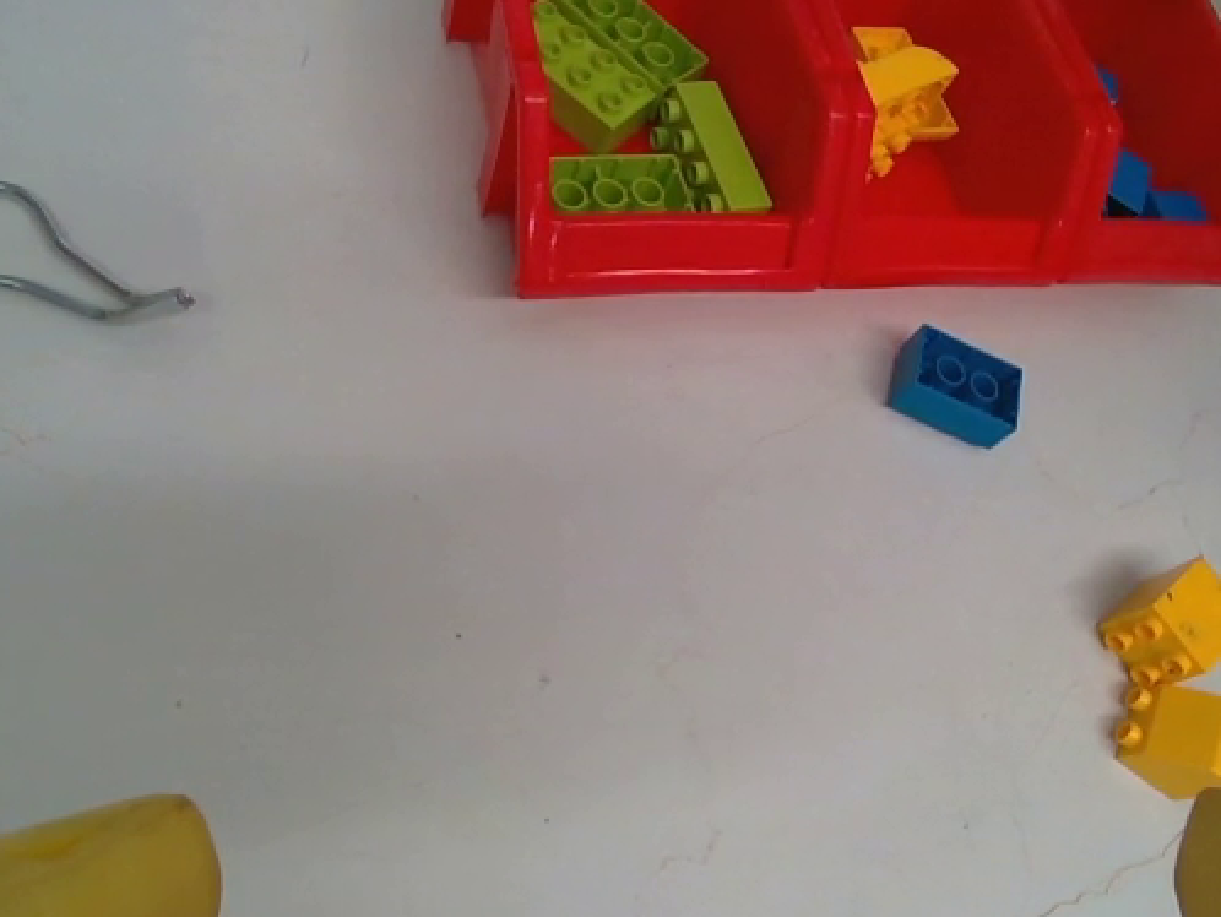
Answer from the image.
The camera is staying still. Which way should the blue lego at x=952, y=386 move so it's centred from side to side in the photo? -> left
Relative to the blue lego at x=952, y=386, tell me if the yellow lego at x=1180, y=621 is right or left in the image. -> right
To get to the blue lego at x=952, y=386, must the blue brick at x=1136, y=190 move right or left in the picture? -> left
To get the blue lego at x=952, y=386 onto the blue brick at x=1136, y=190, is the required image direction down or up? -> up
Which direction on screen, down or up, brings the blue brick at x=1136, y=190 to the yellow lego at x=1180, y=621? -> down
